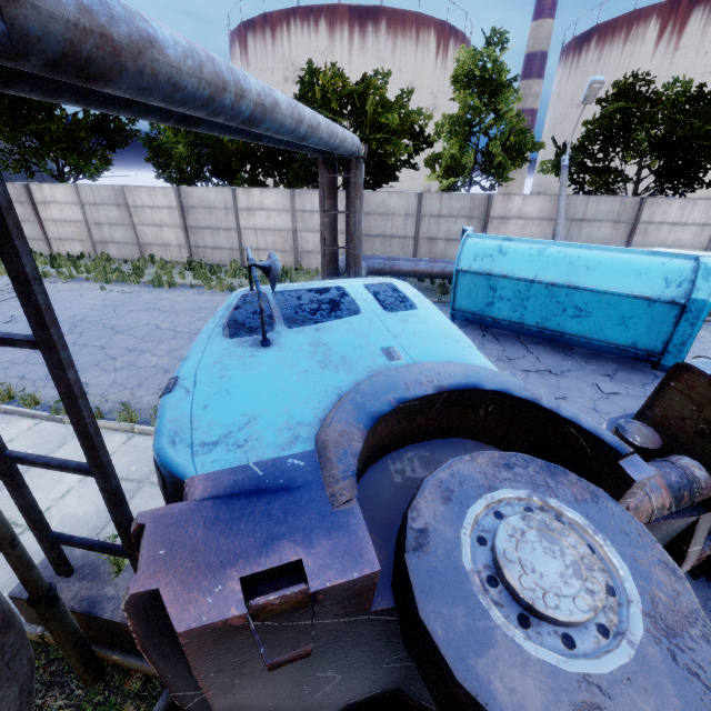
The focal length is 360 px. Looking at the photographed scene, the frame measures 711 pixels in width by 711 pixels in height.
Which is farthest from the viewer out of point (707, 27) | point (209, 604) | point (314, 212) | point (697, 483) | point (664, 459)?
point (707, 27)

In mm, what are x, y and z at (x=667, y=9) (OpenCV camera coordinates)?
(51142, -56794, 58344)

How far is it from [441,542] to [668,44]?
307ft

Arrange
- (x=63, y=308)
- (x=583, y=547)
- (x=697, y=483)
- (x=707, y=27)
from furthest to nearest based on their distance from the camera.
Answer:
(x=707, y=27)
(x=63, y=308)
(x=697, y=483)
(x=583, y=547)

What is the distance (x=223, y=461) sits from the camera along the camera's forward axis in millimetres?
1785

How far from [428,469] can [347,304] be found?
2.28 meters

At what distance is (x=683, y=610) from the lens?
1464mm

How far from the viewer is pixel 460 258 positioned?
1020 centimetres

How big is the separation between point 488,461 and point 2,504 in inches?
266

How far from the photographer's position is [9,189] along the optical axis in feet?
61.6

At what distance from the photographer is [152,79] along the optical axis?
2.71 meters

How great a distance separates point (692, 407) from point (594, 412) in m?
5.36

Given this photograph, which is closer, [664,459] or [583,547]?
[583,547]

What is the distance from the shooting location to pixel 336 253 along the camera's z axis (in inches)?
488

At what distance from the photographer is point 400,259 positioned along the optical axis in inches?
583

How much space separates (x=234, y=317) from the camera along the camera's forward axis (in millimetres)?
3498

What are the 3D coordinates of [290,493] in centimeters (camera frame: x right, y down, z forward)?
(-31, 65, 167)

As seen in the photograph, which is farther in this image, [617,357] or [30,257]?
[617,357]

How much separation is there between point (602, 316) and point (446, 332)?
25.4 ft

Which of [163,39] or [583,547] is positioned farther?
[163,39]

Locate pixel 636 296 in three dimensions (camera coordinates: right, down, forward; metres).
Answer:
(6.31, -1.34, 7.99)

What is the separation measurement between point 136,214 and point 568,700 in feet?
73.0

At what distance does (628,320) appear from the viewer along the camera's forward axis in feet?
27.4
